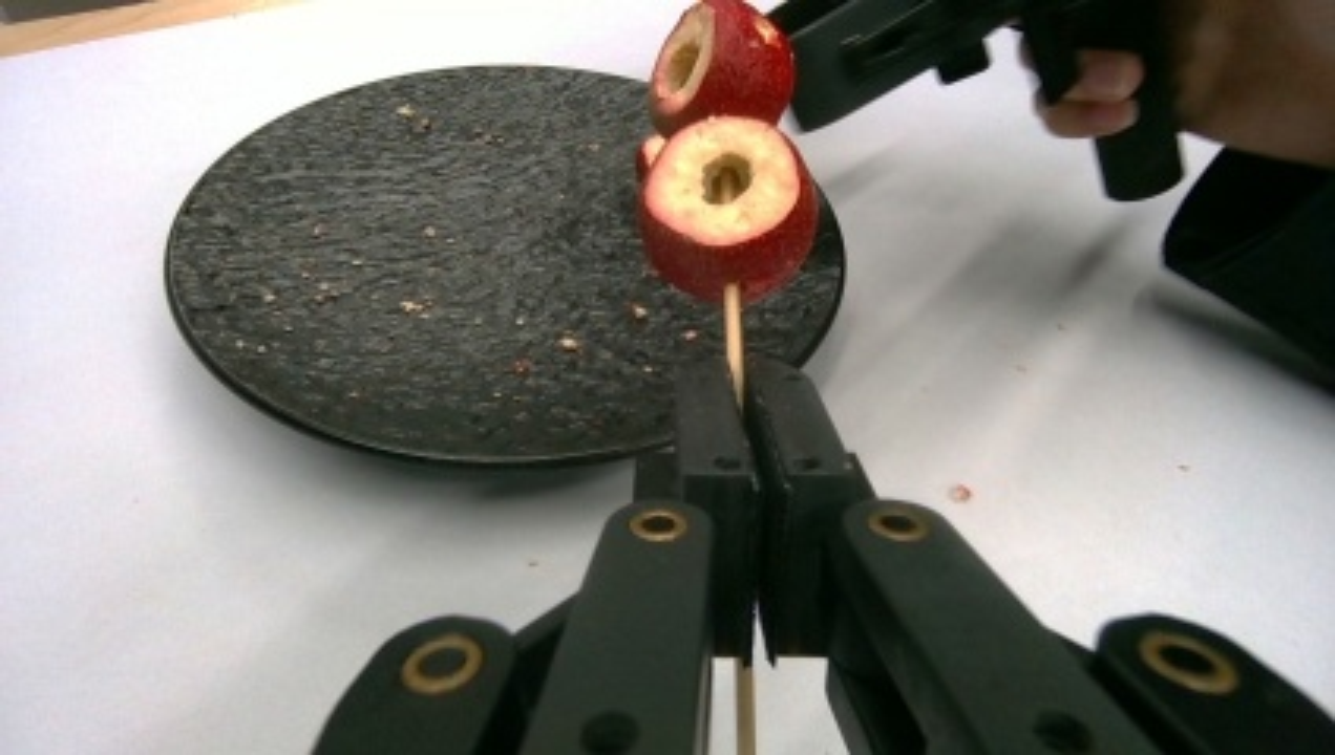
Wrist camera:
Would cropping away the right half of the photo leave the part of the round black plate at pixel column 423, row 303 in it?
yes
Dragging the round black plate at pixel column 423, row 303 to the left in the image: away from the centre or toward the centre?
away from the centre
